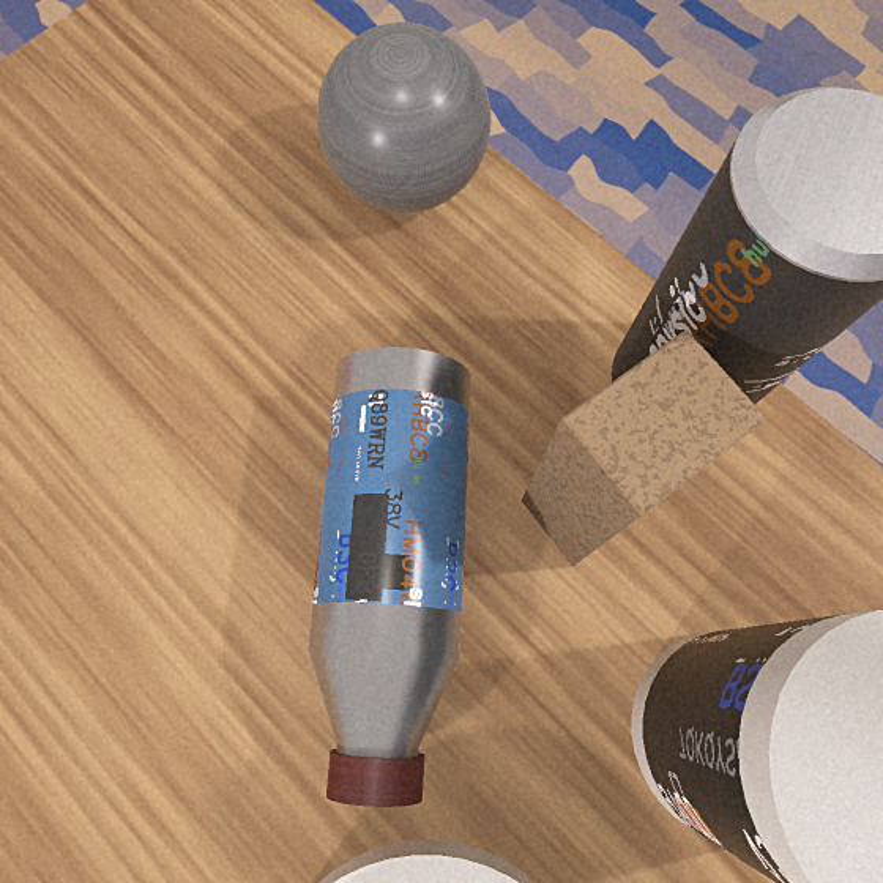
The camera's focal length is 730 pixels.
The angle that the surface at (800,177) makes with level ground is 0 degrees.
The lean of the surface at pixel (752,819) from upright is 1 degree.
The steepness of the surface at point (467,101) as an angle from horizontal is 50 degrees.
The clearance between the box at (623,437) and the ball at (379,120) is 11.1 cm.
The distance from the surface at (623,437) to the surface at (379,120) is 15.2 cm.
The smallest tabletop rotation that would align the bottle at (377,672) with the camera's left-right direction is 87 degrees.
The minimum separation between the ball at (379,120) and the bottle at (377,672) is 7.0 cm.
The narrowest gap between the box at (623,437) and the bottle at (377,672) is 2.2 cm.
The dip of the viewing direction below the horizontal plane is 73 degrees.
